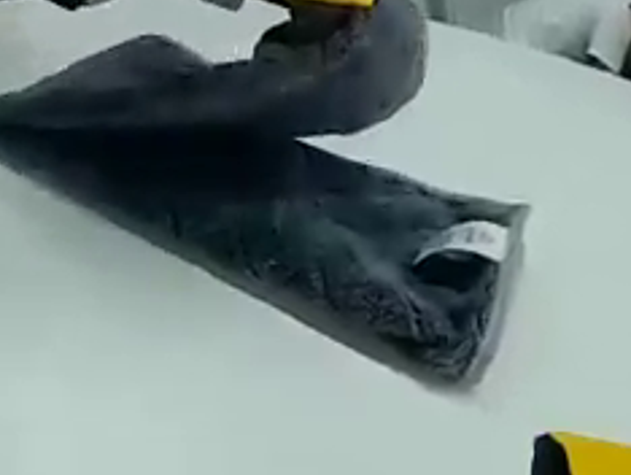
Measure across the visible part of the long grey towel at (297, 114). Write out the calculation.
Real span: about 15.6 cm
Edge pixels: (214, 271), (352, 11)
Span in the image = sqrt((352 - 214)^2 + (271 - 11)^2) = 294 px
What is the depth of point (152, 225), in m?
0.333
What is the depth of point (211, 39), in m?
0.775
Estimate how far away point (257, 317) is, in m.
0.273
